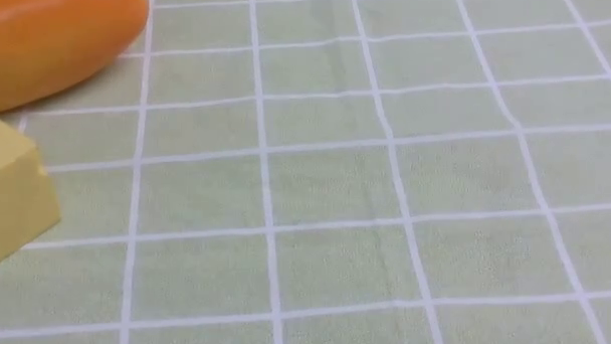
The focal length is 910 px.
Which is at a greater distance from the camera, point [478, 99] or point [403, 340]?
point [478, 99]
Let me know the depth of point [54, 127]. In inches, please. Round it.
14 in
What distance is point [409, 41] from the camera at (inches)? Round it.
16 in
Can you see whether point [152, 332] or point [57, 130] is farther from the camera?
point [57, 130]
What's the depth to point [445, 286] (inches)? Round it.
12 in
